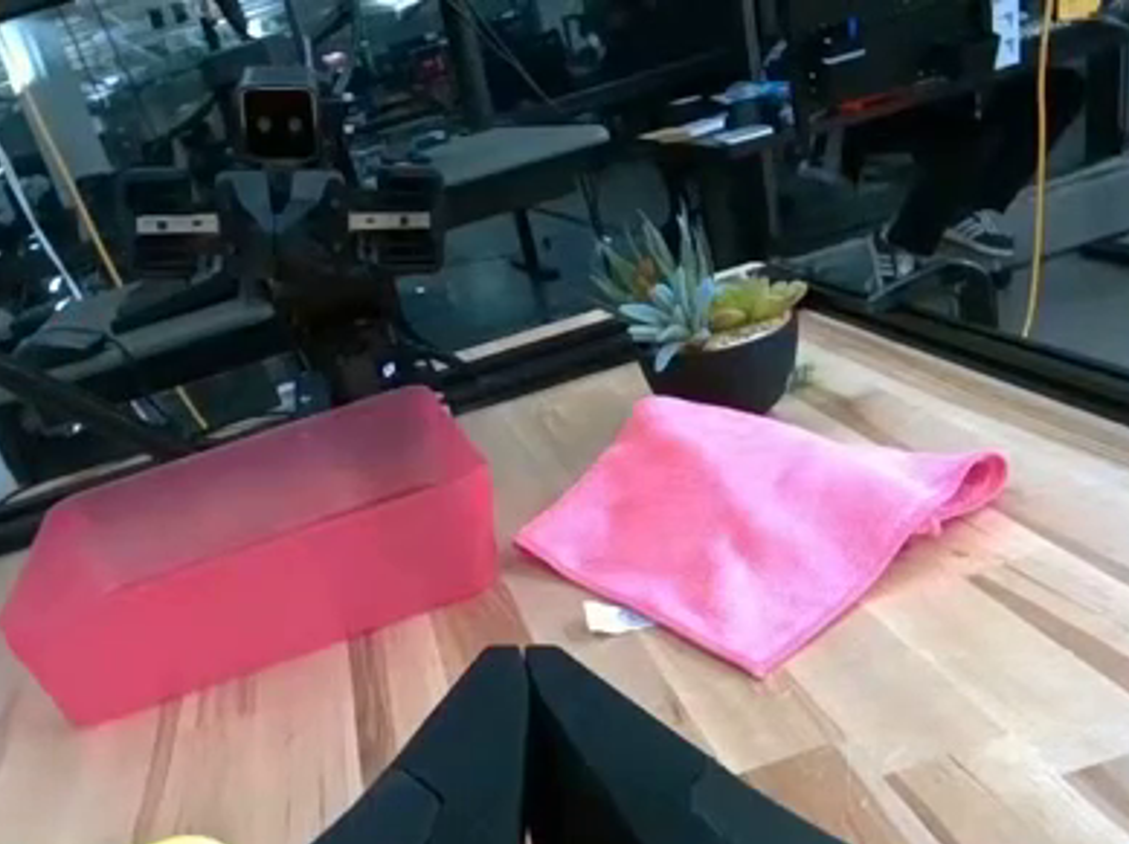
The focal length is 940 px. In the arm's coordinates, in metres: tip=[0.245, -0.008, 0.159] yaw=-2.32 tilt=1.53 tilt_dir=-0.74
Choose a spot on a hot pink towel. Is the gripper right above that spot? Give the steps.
Hot pink towel: pixel (735, 520)
Spot straight below the gripper: below the image
Gap right in the image: about 0.098 m
Gap up in the image: about 0.325 m
Image right, in the arm's axes = (cos(yaw), sin(yaw)) = (cos(-2.32), sin(-2.32)) = (-0.681, -0.732)
Image up, in the arm's axes = (-sin(yaw), cos(yaw)) = (0.732, -0.681)
Move = gap right * image right + gap up * image up = 0.098 * (-0.681, -0.732) + 0.325 * (0.732, -0.681) = (0.171, -0.293) m
New position = tip + move = (0.245, -0.008) + (0.171, -0.293) = (0.416, -0.301) m
Length of the move = sqrt(0.171^2 + (-0.293)^2) = 0.339 m
Lined up (within 0.02 m)? 0.339 >= 0.02, so no
